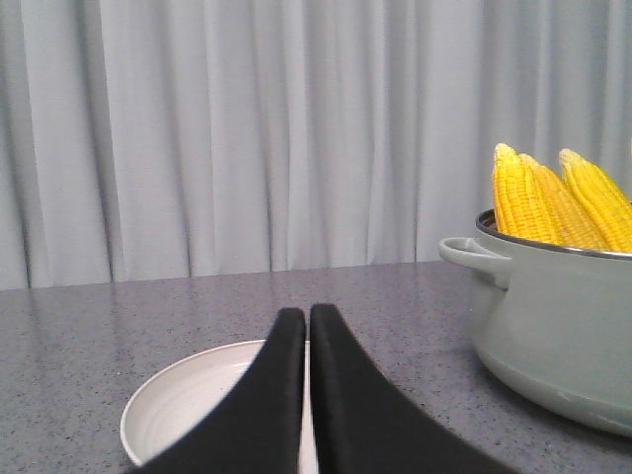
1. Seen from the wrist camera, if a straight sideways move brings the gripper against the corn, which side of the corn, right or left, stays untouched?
right
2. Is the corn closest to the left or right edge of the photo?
right
